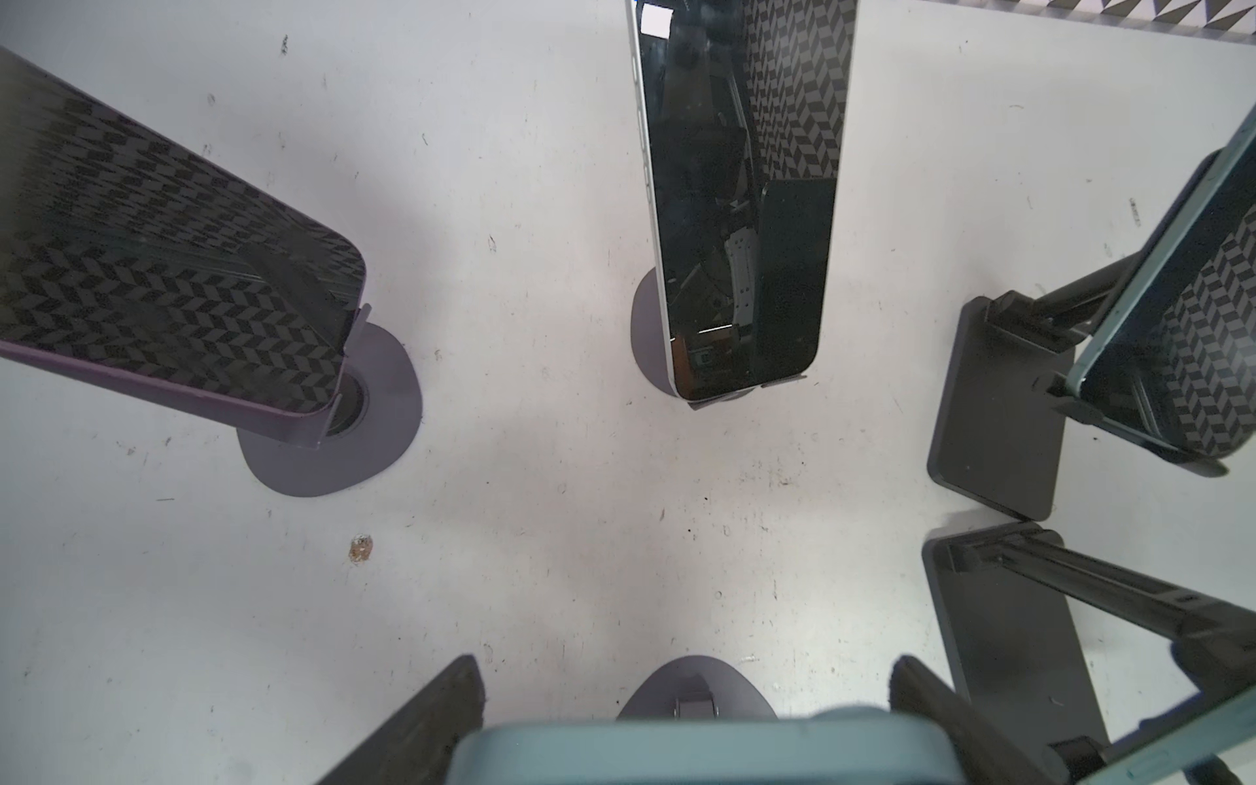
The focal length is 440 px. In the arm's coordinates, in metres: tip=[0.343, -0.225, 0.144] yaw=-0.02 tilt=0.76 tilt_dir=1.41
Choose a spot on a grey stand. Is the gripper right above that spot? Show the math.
Grey stand: at (377, 415)
Spot straight below the gripper: (667, 670)
Gap right in the picture ~ -0.133 m
Gap up in the picture ~ 0.088 m
Picture right, in the arm's axes = (cos(yaw), sin(yaw)) = (cos(-0.02), sin(-0.02)) = (1.000, -0.020)
Picture up, in the arm's axes = (-sin(yaw), cos(yaw)) = (0.020, 1.000)
Move = gap right * picture right + gap up * picture up = -0.133 * (1.000, -0.020) + 0.088 * (0.020, 1.000) = (-0.131, 0.091) m
Goal = tip + move = (0.343, -0.225) + (-0.131, 0.091) = (0.212, -0.134) m
Distance to move = sqrt((-0.131)**2 + 0.091**2) = 0.160 m
Lined up (within 0.02 m)? 0.160 >= 0.02, so no
